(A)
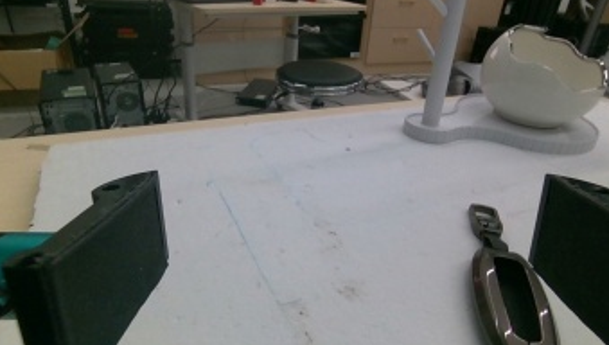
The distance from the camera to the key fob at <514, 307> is 0.2 meters.
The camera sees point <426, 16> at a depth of 2.8 meters.
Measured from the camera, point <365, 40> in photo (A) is 2.8 meters away.
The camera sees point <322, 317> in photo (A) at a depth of 0.2 meters.
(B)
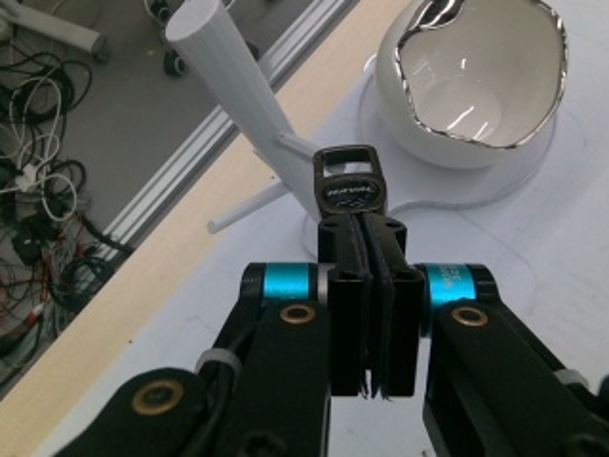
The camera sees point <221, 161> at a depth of 0.4 meters.
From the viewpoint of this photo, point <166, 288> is 0.4 meters away.
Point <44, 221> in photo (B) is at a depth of 1.2 meters.
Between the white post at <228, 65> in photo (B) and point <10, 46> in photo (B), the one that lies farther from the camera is point <10, 46> in photo (B).
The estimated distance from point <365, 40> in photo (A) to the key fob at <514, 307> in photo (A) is 2.8 meters.
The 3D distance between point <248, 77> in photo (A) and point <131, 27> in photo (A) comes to 0.9 meters.
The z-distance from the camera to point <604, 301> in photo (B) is 0.3 meters.
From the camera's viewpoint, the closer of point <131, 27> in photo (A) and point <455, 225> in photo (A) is point <455, 225> in photo (A).
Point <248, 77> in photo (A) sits 2.1 meters from the camera.
